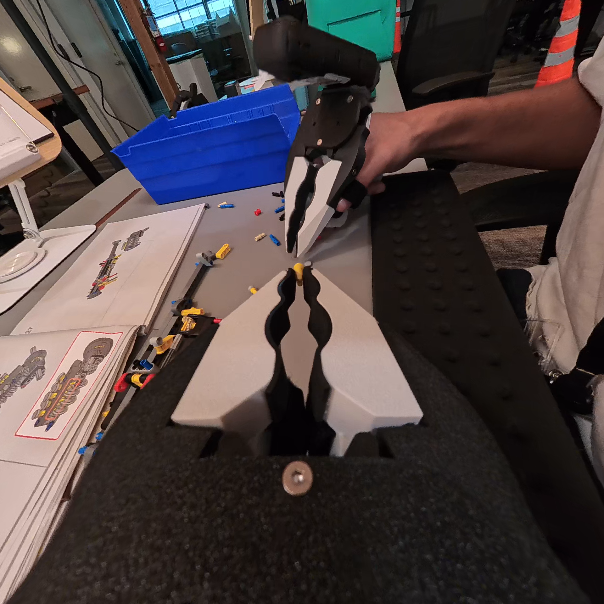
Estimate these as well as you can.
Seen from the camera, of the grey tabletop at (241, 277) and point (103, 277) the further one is point (103, 277).
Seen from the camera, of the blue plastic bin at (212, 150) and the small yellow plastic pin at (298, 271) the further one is the blue plastic bin.
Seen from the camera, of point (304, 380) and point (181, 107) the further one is point (181, 107).
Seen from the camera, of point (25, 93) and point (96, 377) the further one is point (25, 93).
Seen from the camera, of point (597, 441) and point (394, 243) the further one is point (394, 243).
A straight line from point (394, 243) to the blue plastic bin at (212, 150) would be 33.2 centimetres long.
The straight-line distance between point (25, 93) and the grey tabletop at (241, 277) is 493.6 centimetres.
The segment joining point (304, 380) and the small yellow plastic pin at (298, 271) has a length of 10.0 centimetres.
